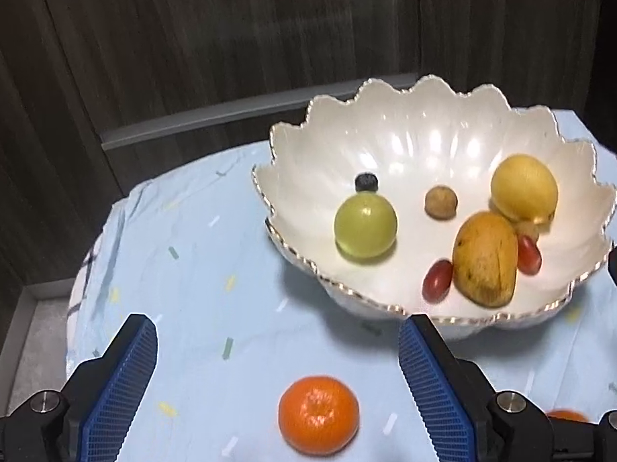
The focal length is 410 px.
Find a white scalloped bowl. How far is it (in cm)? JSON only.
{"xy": [421, 137], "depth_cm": 38.9}
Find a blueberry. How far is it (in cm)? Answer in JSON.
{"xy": [366, 176], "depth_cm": 36.4}
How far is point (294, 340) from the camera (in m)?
0.269
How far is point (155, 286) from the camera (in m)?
0.319
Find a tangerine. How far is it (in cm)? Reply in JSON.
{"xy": [317, 409], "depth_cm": 19.9}
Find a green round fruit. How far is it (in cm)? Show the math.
Location: (366, 221)
Edge pixels: (365, 192), (365, 259)
Apparent size = 259 − 192 = 67 px
True size ≈ 4.9 cm
Distance from the camera = focal length × true size ÷ apparent size = 410 × 4.9 ÷ 67 = 30.0 cm
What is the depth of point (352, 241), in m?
0.292
